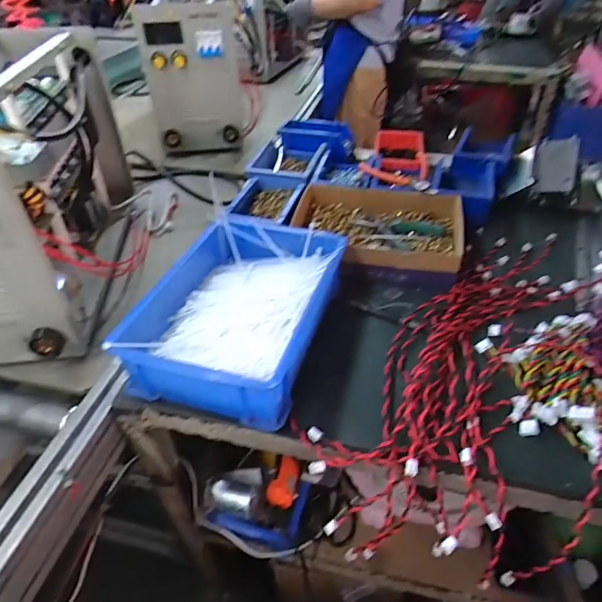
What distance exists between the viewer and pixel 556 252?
73.3 centimetres

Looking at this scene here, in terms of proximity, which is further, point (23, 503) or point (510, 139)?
point (510, 139)

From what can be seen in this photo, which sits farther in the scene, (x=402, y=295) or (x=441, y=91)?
(x=441, y=91)

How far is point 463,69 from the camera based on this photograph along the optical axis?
1759mm

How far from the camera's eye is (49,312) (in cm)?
53.6

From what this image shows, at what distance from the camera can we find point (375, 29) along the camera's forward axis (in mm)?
1366

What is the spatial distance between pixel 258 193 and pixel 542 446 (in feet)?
1.982

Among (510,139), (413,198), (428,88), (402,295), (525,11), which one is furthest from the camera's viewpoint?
(428,88)

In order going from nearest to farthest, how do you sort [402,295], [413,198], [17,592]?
[17,592] < [402,295] < [413,198]

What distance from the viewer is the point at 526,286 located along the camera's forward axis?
665mm

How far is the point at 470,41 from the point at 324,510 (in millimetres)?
2098

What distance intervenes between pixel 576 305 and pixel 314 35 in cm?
198.0

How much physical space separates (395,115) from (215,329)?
74.28 inches

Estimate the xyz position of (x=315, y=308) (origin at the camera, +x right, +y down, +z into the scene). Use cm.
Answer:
(1.9, 1.0, 58.4)

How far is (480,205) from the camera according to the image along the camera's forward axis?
0.774 metres

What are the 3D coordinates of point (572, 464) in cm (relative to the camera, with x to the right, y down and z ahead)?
(27.9, 16.8, 46.1)

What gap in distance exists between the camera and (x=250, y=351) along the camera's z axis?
20.59 inches

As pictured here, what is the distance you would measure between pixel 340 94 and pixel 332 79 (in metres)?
0.054

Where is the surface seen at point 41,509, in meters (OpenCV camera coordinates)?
(-0.265, 0.213, 0.458)

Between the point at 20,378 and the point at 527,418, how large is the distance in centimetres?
62.9

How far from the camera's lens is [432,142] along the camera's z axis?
234.6 centimetres

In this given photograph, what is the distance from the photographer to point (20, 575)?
43.7 cm

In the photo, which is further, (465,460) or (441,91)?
(441,91)
